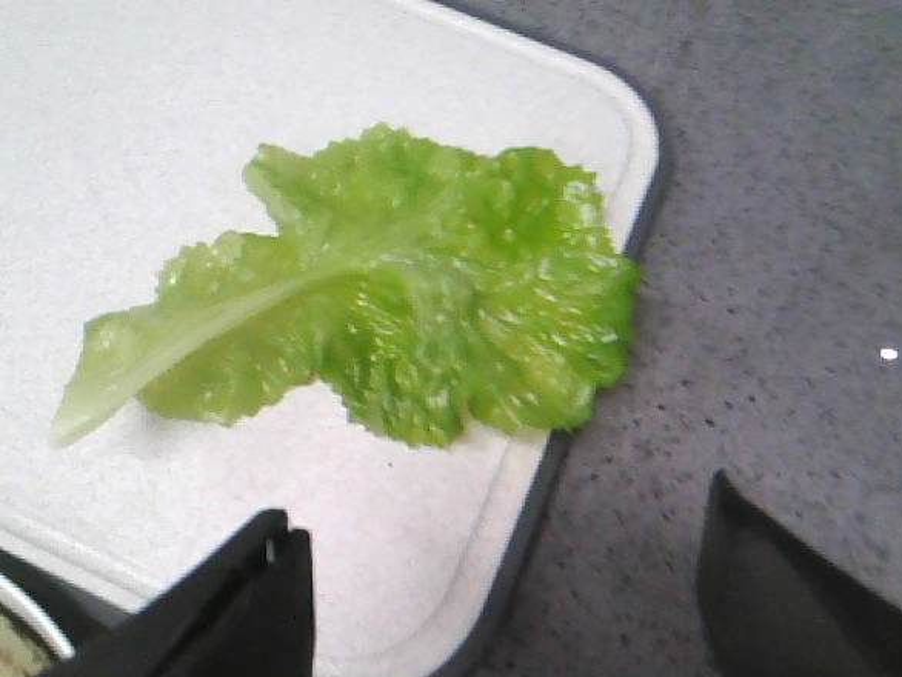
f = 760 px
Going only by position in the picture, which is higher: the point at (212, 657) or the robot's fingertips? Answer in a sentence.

In the picture, the robot's fingertips appear higher than the point at (212, 657).

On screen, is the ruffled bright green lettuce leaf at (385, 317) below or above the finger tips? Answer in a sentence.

In the shot, the ruffled bright green lettuce leaf at (385, 317) is above the finger tips.

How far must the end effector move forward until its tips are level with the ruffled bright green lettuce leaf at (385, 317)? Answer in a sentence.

To be level with the ruffled bright green lettuce leaf at (385, 317), the gripper must still advance 0.113 m.

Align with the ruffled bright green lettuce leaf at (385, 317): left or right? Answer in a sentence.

With respect to the fingers, the ruffled bright green lettuce leaf at (385, 317) is located on the left.

